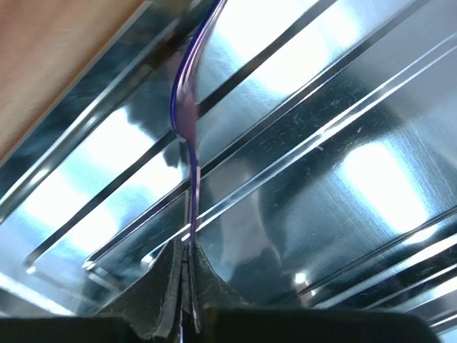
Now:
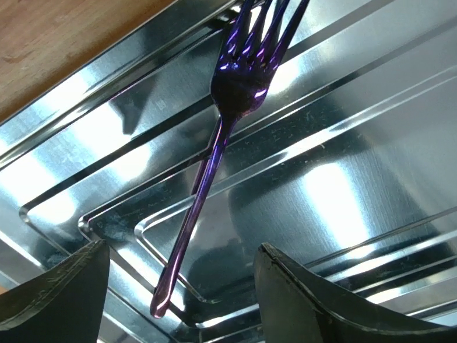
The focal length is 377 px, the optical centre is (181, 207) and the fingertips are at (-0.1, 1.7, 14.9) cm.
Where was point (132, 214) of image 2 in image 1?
[136, 249]
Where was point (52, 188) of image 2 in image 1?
[51, 236]
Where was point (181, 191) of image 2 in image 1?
[179, 219]
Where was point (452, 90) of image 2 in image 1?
out of view
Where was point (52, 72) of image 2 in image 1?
[21, 125]
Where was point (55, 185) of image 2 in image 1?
[53, 233]
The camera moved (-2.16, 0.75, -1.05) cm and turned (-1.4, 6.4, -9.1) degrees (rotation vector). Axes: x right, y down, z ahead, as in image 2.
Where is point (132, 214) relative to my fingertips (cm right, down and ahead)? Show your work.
Match in image 1: (136, 249)
Lens distortion: small
Without the rotation = (136, 249) rotated by (1.4, -6.4, 9.1) degrees = (87, 229)
Shift in x = 87 - 132 = -45 px
Pixels from centre = 87 - 181 = -94 px
Depth = (focal length * move right - pixels from centre * move ahead) / shift = (377 * (-2.16) - (-94) * (-1.05)) / (-45) = (-814.32 - 98.7) / (-45) = -913.02 / (-45) = 20.3 cm
Right of the camera = (x - centre x) * depth / focal length = (132 - 181) * 20.3 / 377 = -2.6 cm
Down from the camera = (y - centre y) * depth / focal length = (214 - 207) * 20.3 / 377 = 0.4 cm
Offset = (right, down, depth) - fingertips = (-2.6, 0.4, 20.3) - (-0.1, 1.7, 14.9) = (-2.5, -1.3, 5.4) cm
Is that point where the fingertips would close? no
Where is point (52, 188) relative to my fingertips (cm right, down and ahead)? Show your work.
Match in image 1: (51, 236)
Lens distortion: small
Without the rotation = (51, 236) rotated by (1.4, -6.4, 9.1) degrees = (0, 203)
Shift in x = 0 - 52 = -52 px
Pixels from centre = 0 - 181 = -181 px
Depth = (focal length * move right - pixels from centre * move ahead) / shift = (377 * (-2.16) - (-181) * (-1.05)) / (-52) = (-814.32 - 190.05) / (-52) = -1004.37 / (-52) = 19.3 cm
Right of the camera = (x - centre x) * depth / focal length = (52 - 181) * 19.3 / 377 = -6.6 cm
Down from the camera = (y - centre y) * depth / focal length = (188 - 207) * 19.3 / 377 = -1.0 cm
Offset = (right, down, depth) - fingertips = (-6.6, -1.0, 19.3) - (-0.1, 1.7, 14.9) = (-6.5, -2.7, 4.4) cm
Is that point where the fingertips would close? no
